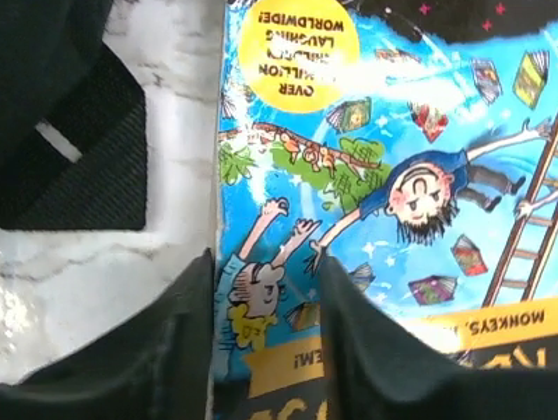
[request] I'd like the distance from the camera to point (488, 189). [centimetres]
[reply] 15.5 cm
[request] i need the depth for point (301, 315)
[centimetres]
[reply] 14.8 cm
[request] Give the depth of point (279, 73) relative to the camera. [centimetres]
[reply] 13.9 cm
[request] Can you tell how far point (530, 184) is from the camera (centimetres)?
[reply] 15.7 cm
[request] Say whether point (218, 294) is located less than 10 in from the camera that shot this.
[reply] Yes
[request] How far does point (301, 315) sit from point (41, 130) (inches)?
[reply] 3.4 in
